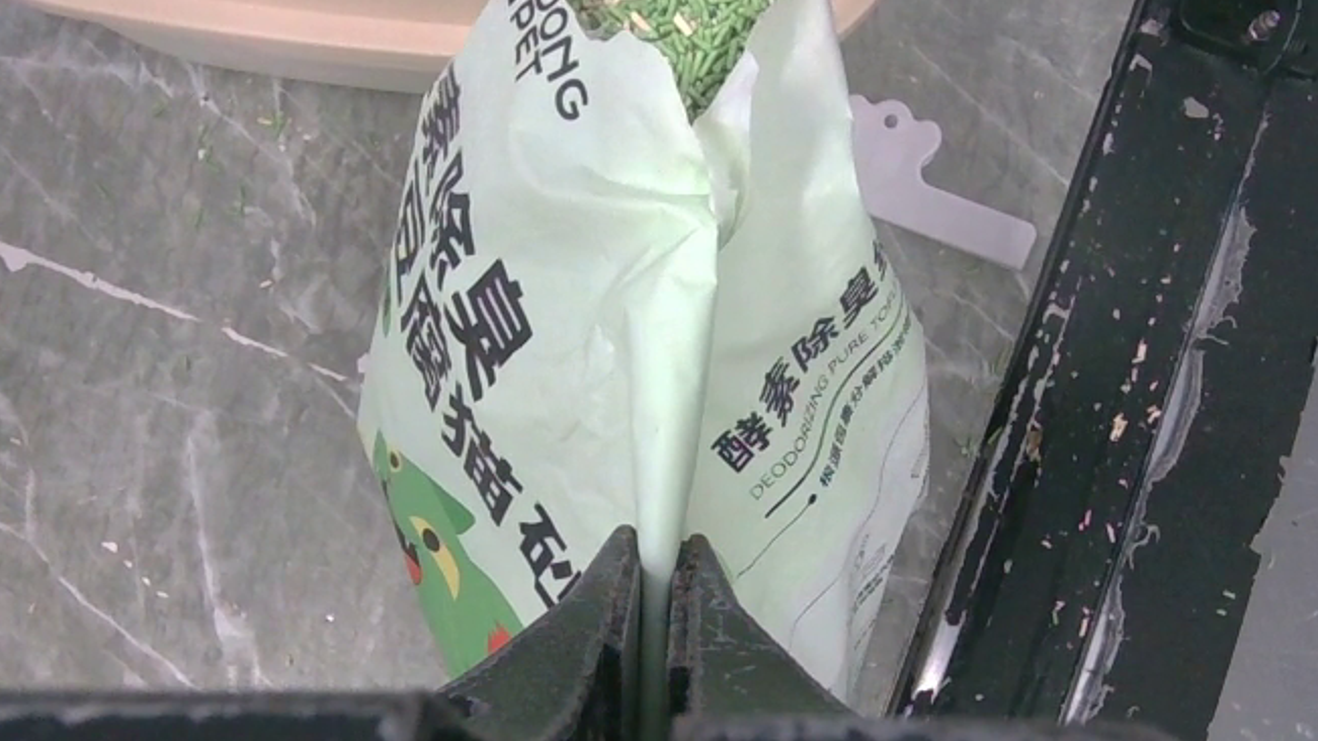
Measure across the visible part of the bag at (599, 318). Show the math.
Actual size ≈ 13.3 cm
Opposite edges: (383, 306), (919, 337)
Apparent size = √((919 - 383)² + (337 - 306)²) = 537 px
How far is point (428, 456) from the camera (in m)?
0.208
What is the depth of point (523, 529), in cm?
18.6
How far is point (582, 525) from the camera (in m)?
0.172
